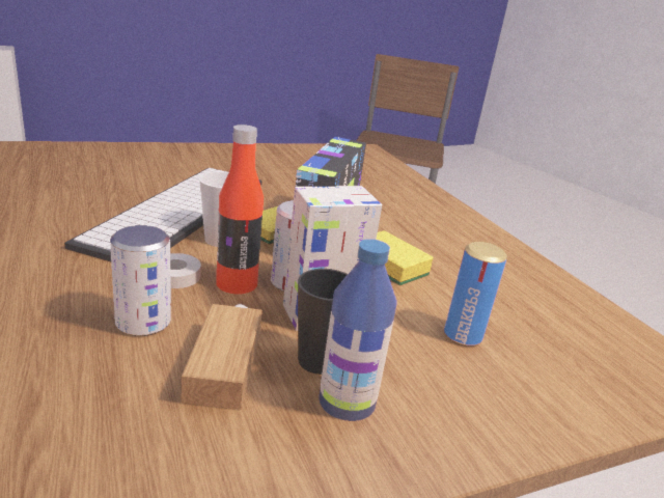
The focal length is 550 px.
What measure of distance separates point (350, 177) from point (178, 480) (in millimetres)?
566

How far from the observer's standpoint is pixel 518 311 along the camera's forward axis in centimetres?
82.9

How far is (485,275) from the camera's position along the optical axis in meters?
0.678

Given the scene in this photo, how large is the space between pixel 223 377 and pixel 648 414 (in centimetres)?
50.1

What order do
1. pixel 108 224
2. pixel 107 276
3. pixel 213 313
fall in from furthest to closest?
pixel 108 224 → pixel 107 276 → pixel 213 313

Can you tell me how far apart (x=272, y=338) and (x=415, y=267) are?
28.1cm

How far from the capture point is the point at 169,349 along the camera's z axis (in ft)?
2.127

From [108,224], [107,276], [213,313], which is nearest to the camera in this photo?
[213,313]

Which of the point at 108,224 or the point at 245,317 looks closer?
the point at 245,317

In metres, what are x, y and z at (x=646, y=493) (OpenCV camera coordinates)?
(0.869, 0.674, 1.507)

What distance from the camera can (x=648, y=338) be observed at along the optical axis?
806mm

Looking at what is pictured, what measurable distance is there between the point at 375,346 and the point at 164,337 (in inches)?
10.96

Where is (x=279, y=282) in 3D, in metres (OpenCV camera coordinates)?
(-0.076, 0.049, 0.791)

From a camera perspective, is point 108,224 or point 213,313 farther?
point 108,224

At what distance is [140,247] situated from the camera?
61.1 centimetres

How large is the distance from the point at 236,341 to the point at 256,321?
0.048m

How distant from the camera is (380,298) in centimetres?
52.3

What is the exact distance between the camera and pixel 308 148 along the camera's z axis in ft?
4.844

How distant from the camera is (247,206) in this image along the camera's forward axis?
720 millimetres

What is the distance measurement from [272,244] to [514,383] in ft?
1.481

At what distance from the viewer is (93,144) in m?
1.286

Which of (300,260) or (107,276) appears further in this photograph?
(107,276)

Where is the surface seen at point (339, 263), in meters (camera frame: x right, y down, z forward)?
(0.010, 0.018, 0.687)
